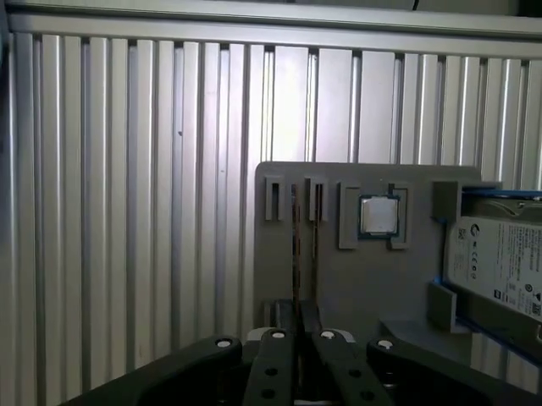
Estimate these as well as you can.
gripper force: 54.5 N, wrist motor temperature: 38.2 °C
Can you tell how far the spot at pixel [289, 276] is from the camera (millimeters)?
296

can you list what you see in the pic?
there's a black gripper, a grey fixture, a square silver chip, two thin upright strips, a labelled drive at the right and a ribbed metal surface.

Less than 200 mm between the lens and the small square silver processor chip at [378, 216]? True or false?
false

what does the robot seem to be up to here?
it looks like it's handling computer parts, either placing them in a grey fixture or taking them out.

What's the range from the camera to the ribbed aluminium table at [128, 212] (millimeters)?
294

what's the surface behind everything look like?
it's shiny metal with long straight ridges running up and down.

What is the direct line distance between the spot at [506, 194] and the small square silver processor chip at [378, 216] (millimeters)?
92

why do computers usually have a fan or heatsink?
they carry heat away from the parts so they don't overheat.

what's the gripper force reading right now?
the gripper force is 54.5 N.

